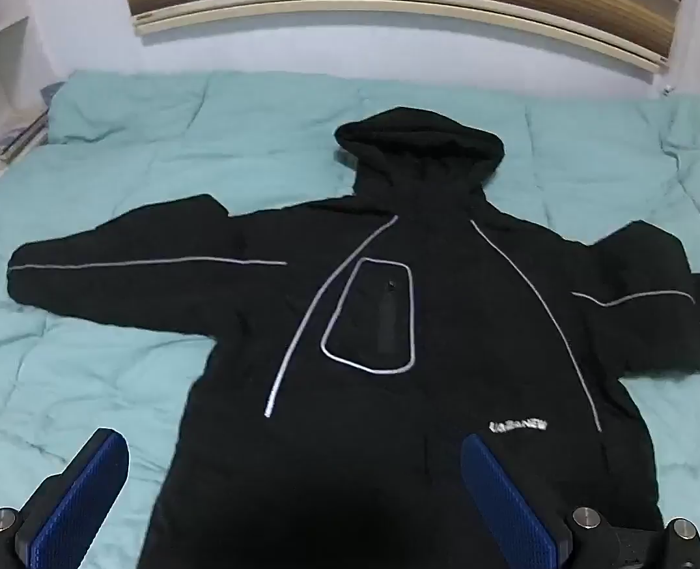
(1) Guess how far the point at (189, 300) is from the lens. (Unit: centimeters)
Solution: 45.7 centimeters
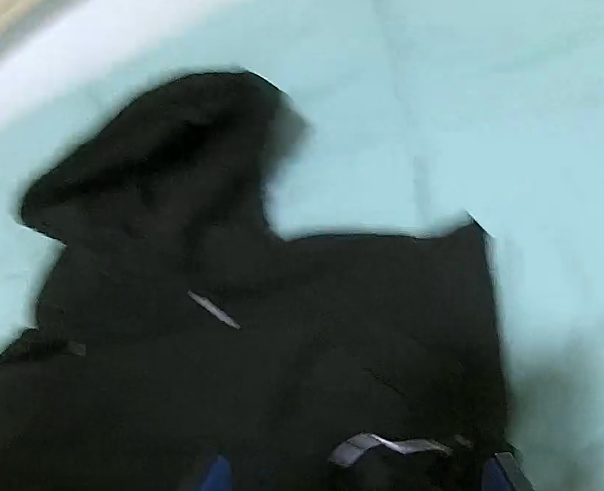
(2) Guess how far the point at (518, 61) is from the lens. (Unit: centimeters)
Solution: 33.5 centimeters
